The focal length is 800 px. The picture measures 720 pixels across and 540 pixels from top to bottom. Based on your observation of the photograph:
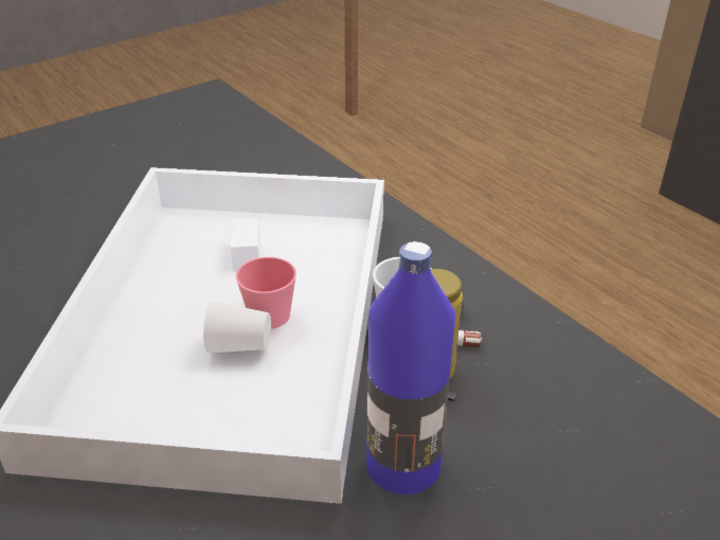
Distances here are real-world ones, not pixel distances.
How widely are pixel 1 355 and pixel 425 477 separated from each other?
24.20 inches

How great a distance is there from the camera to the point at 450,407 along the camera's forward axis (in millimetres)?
1030

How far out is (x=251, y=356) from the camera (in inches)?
43.33

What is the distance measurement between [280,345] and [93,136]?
30.25 inches

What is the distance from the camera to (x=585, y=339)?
1136mm

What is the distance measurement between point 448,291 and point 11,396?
1.753 feet

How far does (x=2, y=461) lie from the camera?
92.6cm

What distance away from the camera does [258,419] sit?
1006mm

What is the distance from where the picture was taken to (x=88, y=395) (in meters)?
1.039

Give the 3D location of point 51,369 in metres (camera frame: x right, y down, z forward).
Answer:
(-0.394, 0.127, 1.018)

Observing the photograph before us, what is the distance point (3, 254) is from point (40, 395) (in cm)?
39.7

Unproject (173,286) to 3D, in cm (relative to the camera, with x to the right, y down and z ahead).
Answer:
(-28.6, 2.5, 122.6)

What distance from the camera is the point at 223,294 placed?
1.210 metres

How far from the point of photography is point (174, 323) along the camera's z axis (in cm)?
115.6

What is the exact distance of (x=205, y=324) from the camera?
41.75 inches

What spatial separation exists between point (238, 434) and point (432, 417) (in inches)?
10.51

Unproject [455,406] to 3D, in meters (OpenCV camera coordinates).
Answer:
(0.123, 0.175, 1.031)
